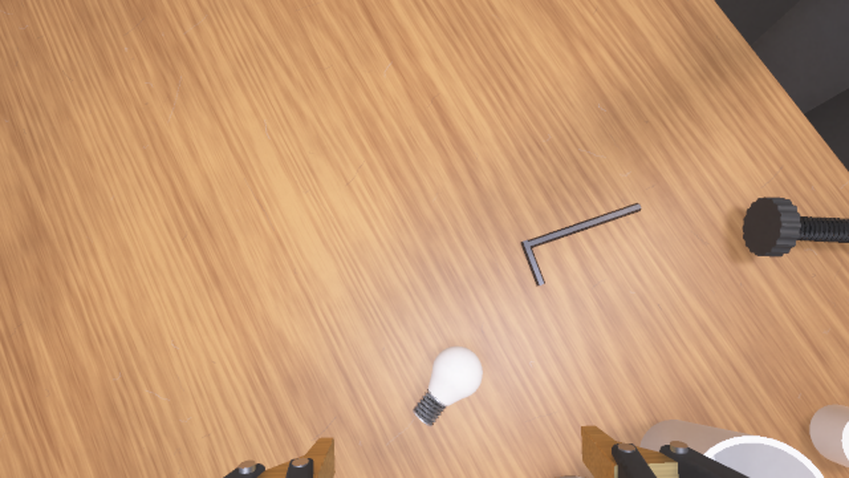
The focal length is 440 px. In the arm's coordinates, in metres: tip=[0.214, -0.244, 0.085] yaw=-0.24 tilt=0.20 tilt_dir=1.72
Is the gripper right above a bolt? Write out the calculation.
Bolt: pixel (783, 227)
Where the gripper would land: (457, 387)
Offset right in the picture ≈ 0.202 m
Offset up in the picture ≈ 0.088 m
Picture right, in the arm's axes = (cos(yaw), sin(yaw)) = (cos(-0.24), sin(-0.24)) = (0.971, -0.238)
Picture up, in the arm's axes = (-sin(yaw), cos(yaw)) = (0.238, 0.971)
Move = offset right × picture right + offset up × picture up = 0.202 × (0.971, -0.238) + 0.088 × (0.238, 0.971) = (0.217, 0.037) m
New position = tip + move = (0.214, -0.244) + (0.217, 0.037) = (0.431, -0.207) m
Distance to move = √(0.217² + 0.037²) = 0.220 m
Lined up (within 0.02 m)? 0.220 ≥ 0.02, so no
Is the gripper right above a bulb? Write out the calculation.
Bulb: pixel (449, 383)
Where the gripper would land: (457, 387)
Offset right in the picture ≈ -0.006 m
Offset up in the picture ≈ 0.003 m
Picture right, in the arm's axes = (cos(yaw), sin(yaw)) = (cos(-0.24), sin(-0.24)) = (0.971, -0.238)
Picture up, in the arm's axes = (-sin(yaw), cos(yaw)) = (0.238, 0.971)
Move = offset right × picture right + offset up × picture up = -0.006 × (0.971, -0.238) + 0.003 × (0.238, 0.971) = (-0.005, 0.004) m
New position = tip + move = (0.214, -0.244) + (-0.005, 0.004) = (0.209, -0.240) m
Distance to move = √((-0.005)² + 0.004²) = 0.006 m
Lined up (within 0.02 m)? 0.006 < 0.02, so yes
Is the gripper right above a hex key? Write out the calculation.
Hex key: pixel (567, 233)
Where the gripper would land: (457, 387)
Offset right in the picture ≈ 0.081 m
Offset up in the picture ≈ 0.097 m
Picture right, in the arm's axes = (cos(yaw), sin(yaw)) = (cos(-0.24), sin(-0.24)) = (0.971, -0.238)
Picture up, in the arm's axes = (-sin(yaw), cos(yaw)) = (0.238, 0.971)
Move = offset right × picture right + offset up × picture up = 0.081 × (0.971, -0.238) + 0.097 × (0.238, 0.971) = (0.102, 0.075) m
New position = tip + move = (0.214, -0.244) + (0.102, 0.075) = (0.316, -0.169) m
Distance to move = √(0.102² + 0.075²) = 0.127 m
Lined up (within 0.02 m)? 0.127 ≥ 0.02, so no
